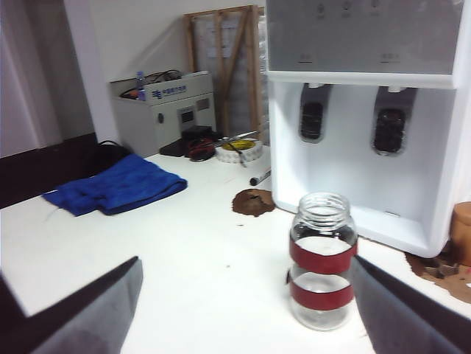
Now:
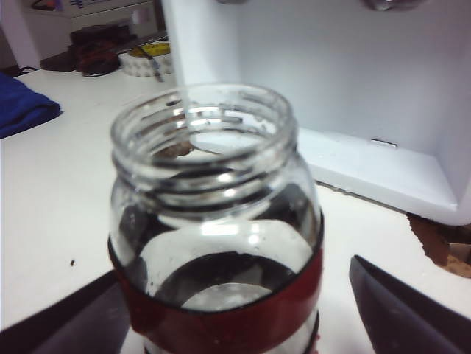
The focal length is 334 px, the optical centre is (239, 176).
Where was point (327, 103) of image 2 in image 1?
[359, 190]
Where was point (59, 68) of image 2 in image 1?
[172, 154]
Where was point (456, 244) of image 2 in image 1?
[429, 267]
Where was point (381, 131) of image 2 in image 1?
[390, 207]
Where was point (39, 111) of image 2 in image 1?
[177, 185]
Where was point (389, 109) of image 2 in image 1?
[393, 195]
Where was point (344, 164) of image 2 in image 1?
[369, 224]
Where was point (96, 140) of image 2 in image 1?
[216, 204]
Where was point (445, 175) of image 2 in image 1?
[424, 232]
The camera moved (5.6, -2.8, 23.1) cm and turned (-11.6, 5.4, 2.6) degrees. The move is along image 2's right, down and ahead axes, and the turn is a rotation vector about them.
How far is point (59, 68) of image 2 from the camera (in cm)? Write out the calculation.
Match in image 1: (172, 154)
Lens distortion: small
With the camera's turn undone = (172, 154) rotated by (11.6, -5.4, -2.6) degrees = (133, 87)
Disparity in x = 133 - 59 = 74 px
Pixels from centre = 133 - 239 = -106 px
Depth = (focal length · move right - pixels from centre · move ahead) / disparity = (334 · 5.6 - (-106) · 23.1) / 74 = (1870.4 - (-2448.6)) / 74 = 4319 / 74 = 58.4 cm
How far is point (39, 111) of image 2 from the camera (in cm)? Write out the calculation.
Match in image 1: (177, 185)
Lens distortion: small
With the camera's turn undone = (177, 185) rotated by (11.6, -5.4, -2.6) degrees = (141, 120)
Disparity in x = 141 - 39 = 102 px
Pixels from centre = 141 - 239 = -98 px
Depth = (focal length · move right - pixels from centre · move ahead) / disparity = (334 · 5.6 - (-98) · 23.1) / 102 = (1870.4 - (-2263.8)) / 102 = 4134.2 / 102 = 40.5 cm
